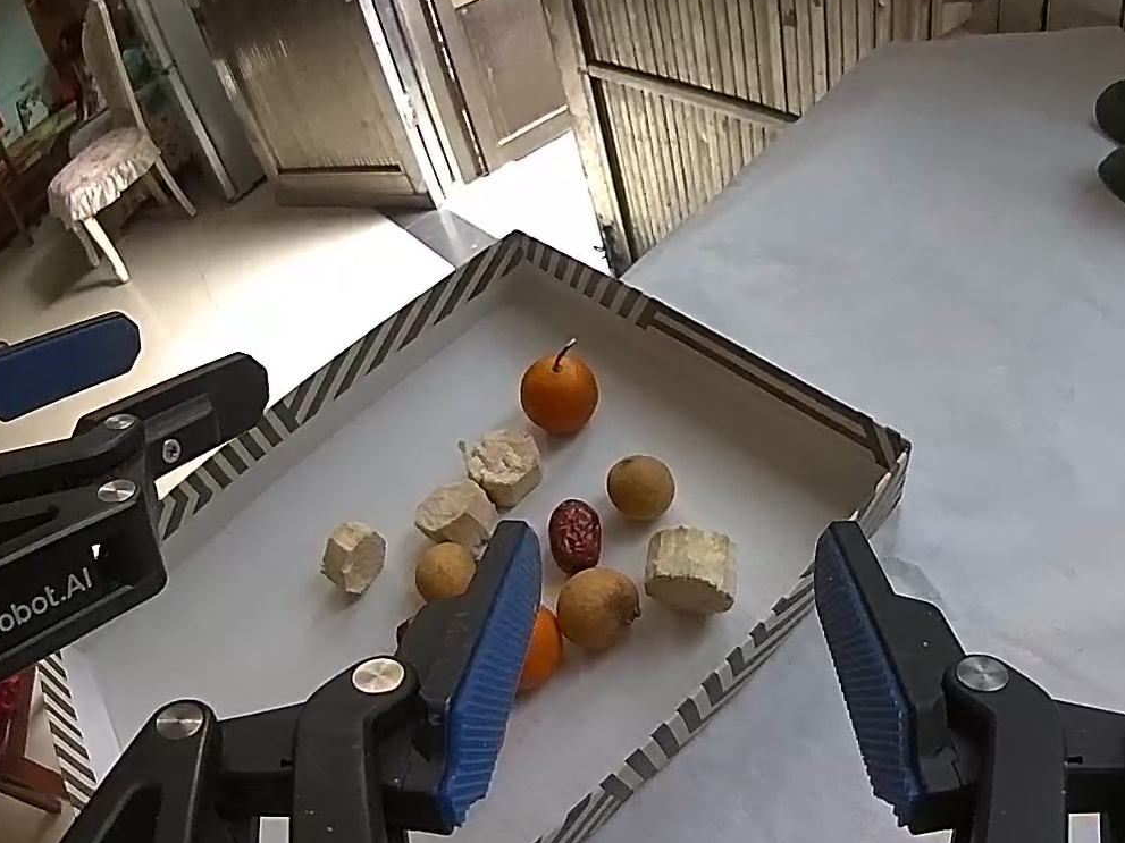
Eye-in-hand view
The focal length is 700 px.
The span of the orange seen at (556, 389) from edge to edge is 3 cm.
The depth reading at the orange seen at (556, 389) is 28 cm.
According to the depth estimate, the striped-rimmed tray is 24 cm from the camera.
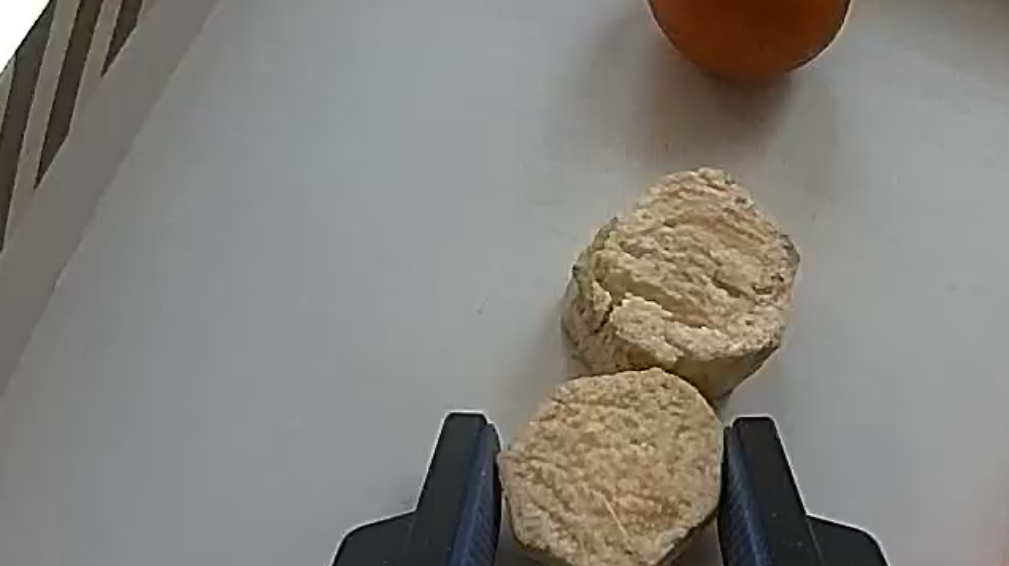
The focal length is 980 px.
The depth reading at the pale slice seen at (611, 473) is 11 cm.
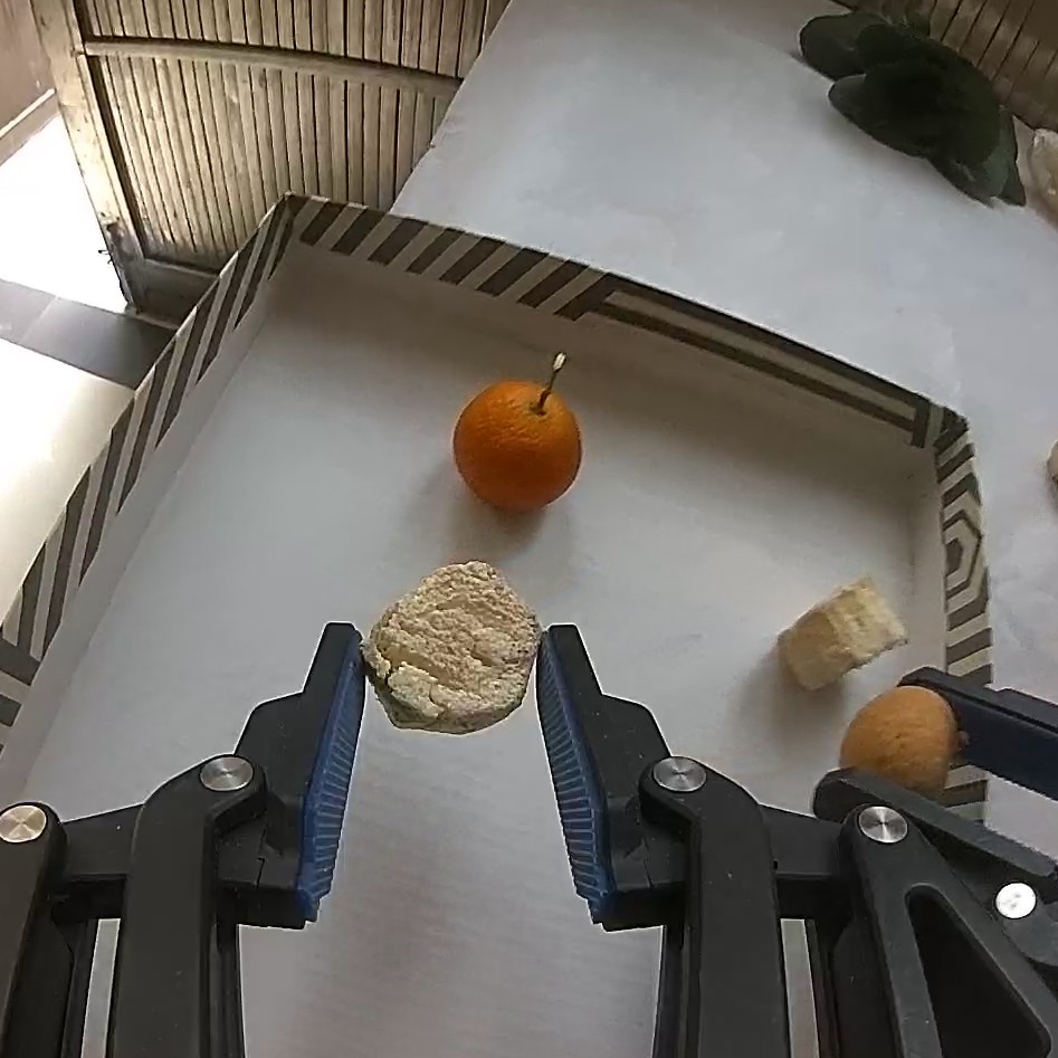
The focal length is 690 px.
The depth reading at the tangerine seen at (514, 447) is 16 cm.
